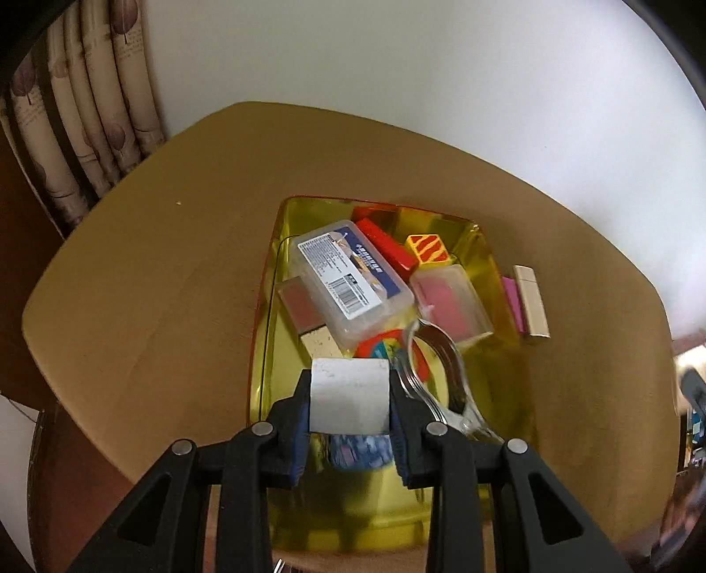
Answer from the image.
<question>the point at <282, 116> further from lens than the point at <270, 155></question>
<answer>Yes</answer>
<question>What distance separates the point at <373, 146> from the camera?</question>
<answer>Estimated at 40.7 centimeters.</answer>
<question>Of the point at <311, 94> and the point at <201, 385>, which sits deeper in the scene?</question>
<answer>The point at <311, 94>, I'd say.</answer>
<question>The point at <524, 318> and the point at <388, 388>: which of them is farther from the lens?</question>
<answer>That's the point at <524, 318>.</answer>
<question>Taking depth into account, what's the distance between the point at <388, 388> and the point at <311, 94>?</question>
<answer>Looks like 55.7 centimeters.</answer>
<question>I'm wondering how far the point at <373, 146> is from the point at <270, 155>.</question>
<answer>Somewhere around 17.3 centimeters.</answer>
